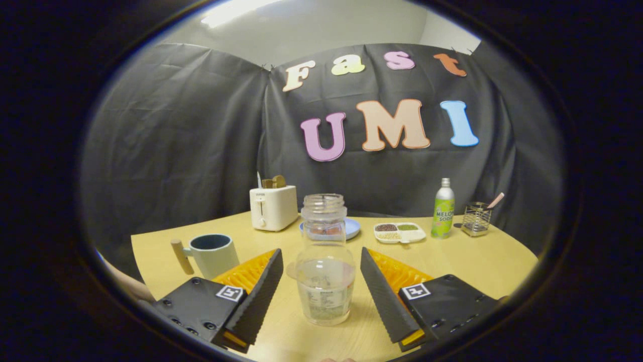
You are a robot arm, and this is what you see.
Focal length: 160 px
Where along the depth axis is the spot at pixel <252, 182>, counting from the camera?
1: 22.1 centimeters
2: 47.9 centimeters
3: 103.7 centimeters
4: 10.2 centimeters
3
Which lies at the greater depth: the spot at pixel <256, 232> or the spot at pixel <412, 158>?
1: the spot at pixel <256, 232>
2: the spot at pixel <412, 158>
2
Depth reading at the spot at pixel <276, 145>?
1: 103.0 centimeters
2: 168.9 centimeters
1
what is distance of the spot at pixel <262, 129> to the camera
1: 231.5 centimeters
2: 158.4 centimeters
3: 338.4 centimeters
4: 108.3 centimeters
4
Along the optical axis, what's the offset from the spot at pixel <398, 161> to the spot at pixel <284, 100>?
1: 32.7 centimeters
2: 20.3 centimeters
1
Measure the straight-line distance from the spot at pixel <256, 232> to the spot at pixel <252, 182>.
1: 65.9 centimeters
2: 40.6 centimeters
1
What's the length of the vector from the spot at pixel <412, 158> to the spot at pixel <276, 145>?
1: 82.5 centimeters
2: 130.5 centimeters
1
